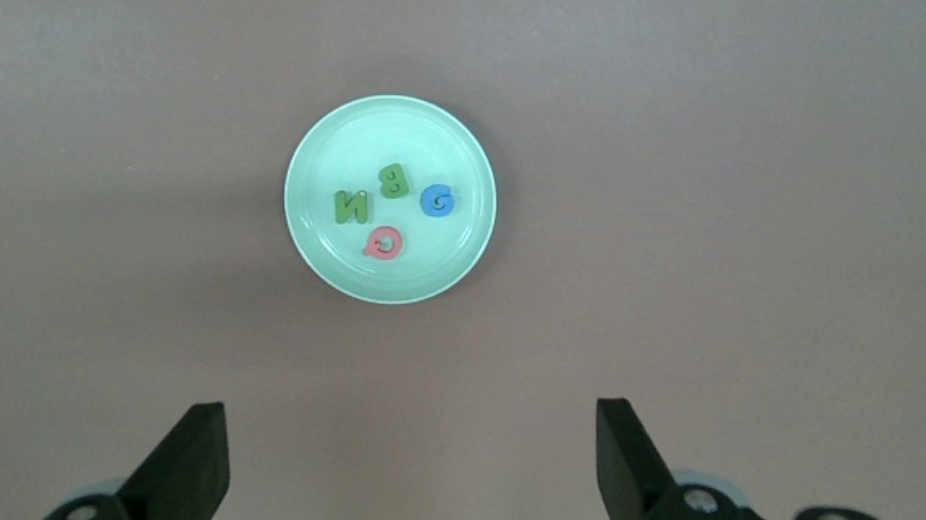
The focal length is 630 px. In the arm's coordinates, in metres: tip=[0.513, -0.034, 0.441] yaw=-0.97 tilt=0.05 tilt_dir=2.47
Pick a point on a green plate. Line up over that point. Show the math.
Green plate: at (390, 188)
Spot straight below the gripper: (457, 186)
Offset right in the image: about -0.064 m
Offset up in the image: about -0.001 m
Image right, in the arm's axes = (cos(yaw), sin(yaw)) = (cos(-0.97), sin(-0.97)) = (0.565, -0.825)
Image up, in the arm's axes = (-sin(yaw), cos(yaw)) = (0.825, 0.565)
Move = offset right * image right + offset up * image up = -0.064 * (0.565, -0.825) + (-0.001) * (0.825, 0.565) = (-0.037, 0.052) m
Target = tip + move = (0.513, -0.034) + (-0.037, 0.052) = (0.476, 0.018) m
Length of the move = sqrt((-0.037)^2 + 0.052^2) = 0.064 m
Lined up already (within 0.02 m)? 0.064 >= 0.02, so no
